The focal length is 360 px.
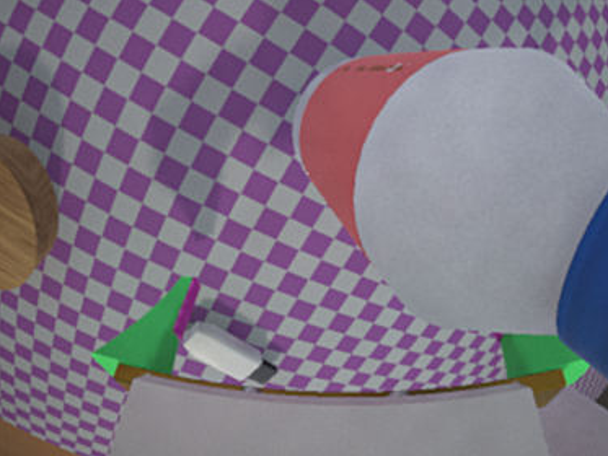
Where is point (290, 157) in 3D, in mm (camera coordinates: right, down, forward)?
(-5, -26, 133)

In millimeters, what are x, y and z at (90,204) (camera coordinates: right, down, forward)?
(-84, -6, 126)

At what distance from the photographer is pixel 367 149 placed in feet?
0.192

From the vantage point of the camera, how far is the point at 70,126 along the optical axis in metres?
0.113

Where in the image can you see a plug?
(227, 354)

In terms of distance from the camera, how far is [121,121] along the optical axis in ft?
0.381

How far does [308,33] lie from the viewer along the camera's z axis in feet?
0.378

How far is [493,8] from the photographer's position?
0.120 metres

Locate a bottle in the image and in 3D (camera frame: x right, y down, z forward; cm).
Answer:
(519, 204), at (2.5, -0.2, 3.7)

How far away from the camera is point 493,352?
0.690 ft

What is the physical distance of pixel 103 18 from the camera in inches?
3.92

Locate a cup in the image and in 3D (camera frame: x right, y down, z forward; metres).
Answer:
[584,443], at (0.157, 0.142, 0.146)

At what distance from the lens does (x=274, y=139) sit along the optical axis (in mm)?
129
